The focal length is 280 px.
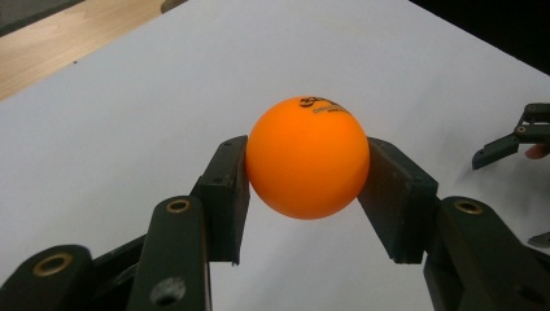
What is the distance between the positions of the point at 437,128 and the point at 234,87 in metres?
0.224

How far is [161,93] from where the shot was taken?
274 millimetres

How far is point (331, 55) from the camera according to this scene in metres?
0.336

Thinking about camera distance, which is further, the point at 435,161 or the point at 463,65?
the point at 463,65

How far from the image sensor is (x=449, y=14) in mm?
450

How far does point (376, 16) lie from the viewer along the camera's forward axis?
0.383m

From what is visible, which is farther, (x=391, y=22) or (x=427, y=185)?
(x=391, y=22)

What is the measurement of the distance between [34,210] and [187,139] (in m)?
0.125

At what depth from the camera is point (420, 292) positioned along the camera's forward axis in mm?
222

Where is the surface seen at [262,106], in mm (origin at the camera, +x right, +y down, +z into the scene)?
(-13, -49, 285)

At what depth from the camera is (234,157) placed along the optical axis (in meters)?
0.091

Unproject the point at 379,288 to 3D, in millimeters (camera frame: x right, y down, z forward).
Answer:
(82, 104, 219)

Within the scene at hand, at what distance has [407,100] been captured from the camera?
31.9 centimetres

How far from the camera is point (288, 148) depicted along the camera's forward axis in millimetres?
84

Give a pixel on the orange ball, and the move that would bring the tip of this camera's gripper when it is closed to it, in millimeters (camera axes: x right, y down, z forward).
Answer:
(308, 157), offset (0, -1, -29)

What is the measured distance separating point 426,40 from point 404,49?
0.143 feet

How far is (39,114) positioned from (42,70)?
0.080 metres

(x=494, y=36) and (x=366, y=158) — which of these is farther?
(x=494, y=36)
